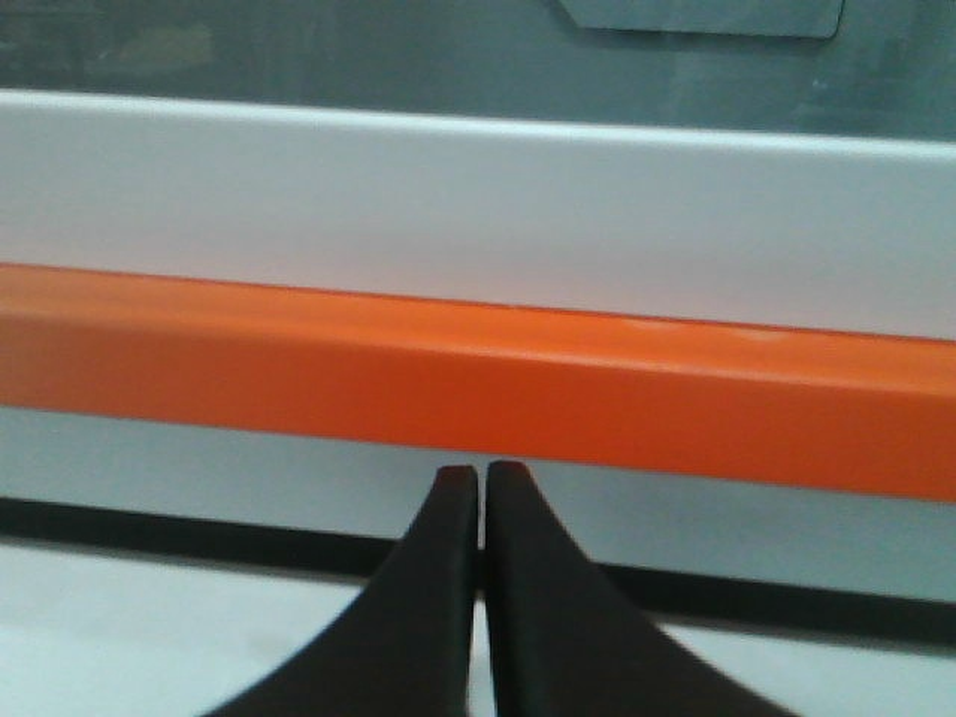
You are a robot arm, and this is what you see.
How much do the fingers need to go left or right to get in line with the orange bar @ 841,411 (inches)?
Around 2.7 inches right.
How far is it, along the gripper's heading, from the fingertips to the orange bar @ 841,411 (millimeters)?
Around 26 millimeters forward.
